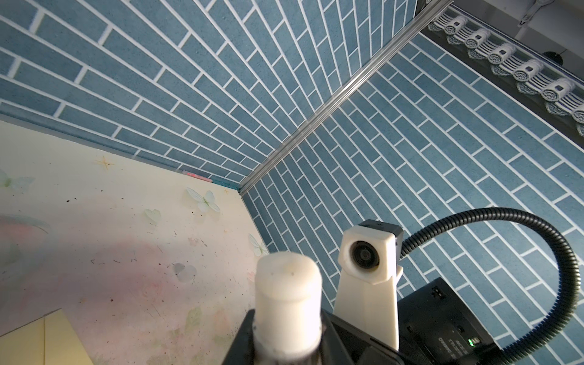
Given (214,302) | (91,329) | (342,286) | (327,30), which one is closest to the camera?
(342,286)

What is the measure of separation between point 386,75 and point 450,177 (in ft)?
1.256

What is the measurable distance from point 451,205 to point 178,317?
729 millimetres

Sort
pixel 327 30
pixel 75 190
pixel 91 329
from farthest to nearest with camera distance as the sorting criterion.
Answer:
pixel 327 30, pixel 75 190, pixel 91 329

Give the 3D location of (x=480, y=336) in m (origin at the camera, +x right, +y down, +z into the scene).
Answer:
(0.158, 0.102, 0.163)

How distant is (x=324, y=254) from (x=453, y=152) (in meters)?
0.489

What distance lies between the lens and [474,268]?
551 millimetres

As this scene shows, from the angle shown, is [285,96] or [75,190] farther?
[285,96]

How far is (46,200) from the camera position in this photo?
1.011ft

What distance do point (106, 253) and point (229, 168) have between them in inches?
18.86

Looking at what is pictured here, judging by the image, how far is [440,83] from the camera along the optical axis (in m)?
0.638

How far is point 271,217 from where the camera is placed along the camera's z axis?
835 millimetres

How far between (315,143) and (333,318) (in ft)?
2.287

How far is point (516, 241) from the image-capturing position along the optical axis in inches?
20.62

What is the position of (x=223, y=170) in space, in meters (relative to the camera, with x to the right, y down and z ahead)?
(-0.226, -0.099, 0.759)

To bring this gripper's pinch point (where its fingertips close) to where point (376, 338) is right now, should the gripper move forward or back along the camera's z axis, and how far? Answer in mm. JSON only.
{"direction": "forward", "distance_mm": 61}

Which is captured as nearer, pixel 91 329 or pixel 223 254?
pixel 91 329

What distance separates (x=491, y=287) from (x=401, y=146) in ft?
1.396

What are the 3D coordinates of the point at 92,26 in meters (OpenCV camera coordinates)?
(-0.300, -0.255, 0.322)

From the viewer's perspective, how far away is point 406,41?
0.688 metres

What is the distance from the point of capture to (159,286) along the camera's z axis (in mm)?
367

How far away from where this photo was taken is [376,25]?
1.987 ft

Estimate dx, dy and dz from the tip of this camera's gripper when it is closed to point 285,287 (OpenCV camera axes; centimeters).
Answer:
(0.1, -2.5, -3.0)

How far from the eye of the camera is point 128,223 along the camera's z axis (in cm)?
39.1

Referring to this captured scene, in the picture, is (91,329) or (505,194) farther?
(505,194)

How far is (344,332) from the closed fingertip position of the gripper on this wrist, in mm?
79

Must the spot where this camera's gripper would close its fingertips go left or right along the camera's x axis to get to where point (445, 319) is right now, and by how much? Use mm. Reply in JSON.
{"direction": "right", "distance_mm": 141}
